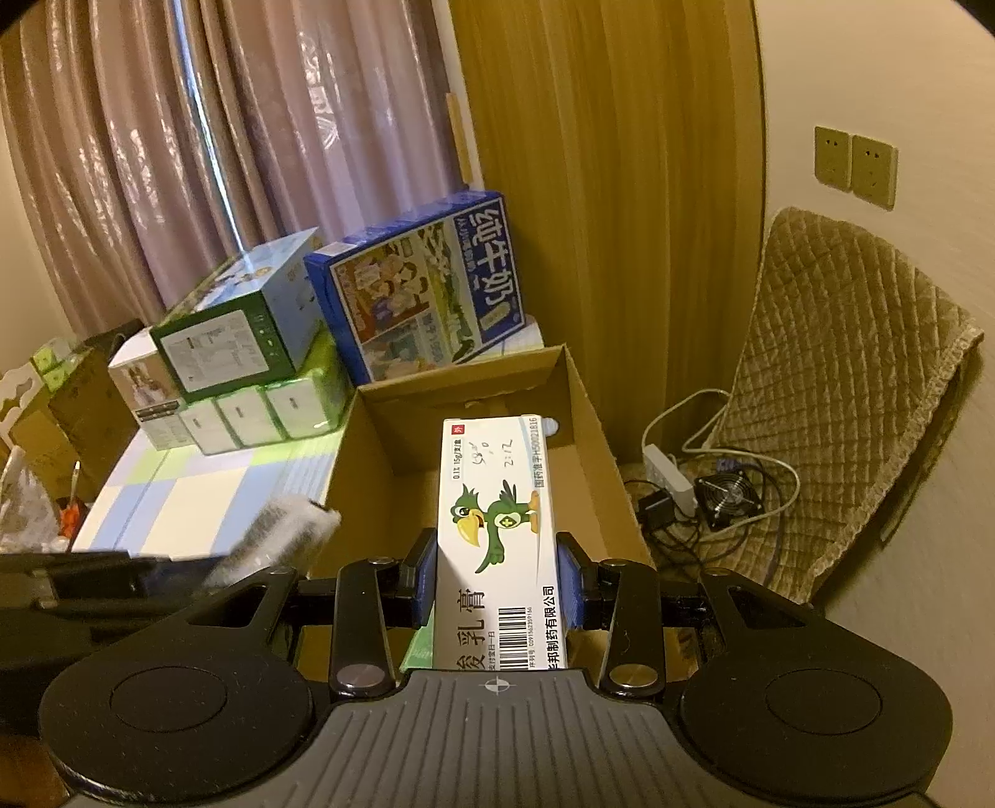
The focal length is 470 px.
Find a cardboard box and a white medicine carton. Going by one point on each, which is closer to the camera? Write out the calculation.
Cardboard box: pixel (247, 326), depth: about 51.9 cm
White medicine carton: pixel (499, 618), depth: about 12.1 cm
Compare the depths: 12.1 < 51.9
Answer: white medicine carton
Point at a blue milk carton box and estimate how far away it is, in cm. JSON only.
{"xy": [420, 290], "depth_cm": 59.8}
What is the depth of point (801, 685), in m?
0.048
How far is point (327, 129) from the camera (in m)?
1.170
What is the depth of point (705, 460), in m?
0.889
